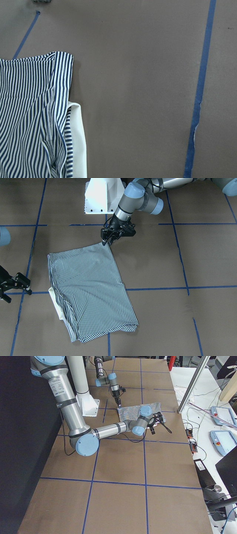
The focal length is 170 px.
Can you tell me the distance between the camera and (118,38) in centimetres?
35.1

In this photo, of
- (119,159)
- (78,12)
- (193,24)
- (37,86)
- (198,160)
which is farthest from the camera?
(78,12)

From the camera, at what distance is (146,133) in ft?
0.872

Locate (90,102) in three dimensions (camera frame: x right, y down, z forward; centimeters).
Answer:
(-5.2, 2.6, 31.2)

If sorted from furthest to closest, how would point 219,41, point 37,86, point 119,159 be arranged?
1. point 37,86
2. point 219,41
3. point 119,159

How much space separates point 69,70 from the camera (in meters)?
0.338

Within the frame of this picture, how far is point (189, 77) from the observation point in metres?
0.284

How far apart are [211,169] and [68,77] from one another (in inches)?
10.86

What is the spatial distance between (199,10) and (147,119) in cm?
23.8

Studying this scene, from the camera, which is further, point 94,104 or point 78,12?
point 78,12

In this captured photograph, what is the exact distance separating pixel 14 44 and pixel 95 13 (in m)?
0.215

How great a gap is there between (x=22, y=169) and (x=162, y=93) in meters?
0.269

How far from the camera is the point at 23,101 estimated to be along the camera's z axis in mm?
346

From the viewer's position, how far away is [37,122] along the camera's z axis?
0.313 meters

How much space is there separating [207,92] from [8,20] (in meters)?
0.516

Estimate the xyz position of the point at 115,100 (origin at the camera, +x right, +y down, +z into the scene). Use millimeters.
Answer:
(-6, 21, 300)

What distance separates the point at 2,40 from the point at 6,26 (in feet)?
0.151

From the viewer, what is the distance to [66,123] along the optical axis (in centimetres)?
29.0

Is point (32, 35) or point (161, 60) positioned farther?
point (32, 35)

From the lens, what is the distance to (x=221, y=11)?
31.7 centimetres

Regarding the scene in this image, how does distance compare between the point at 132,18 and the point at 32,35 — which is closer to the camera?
the point at 132,18

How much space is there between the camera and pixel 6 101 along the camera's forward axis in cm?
35.3

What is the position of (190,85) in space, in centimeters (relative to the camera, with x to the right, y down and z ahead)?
(11.7, -0.5, 27.8)
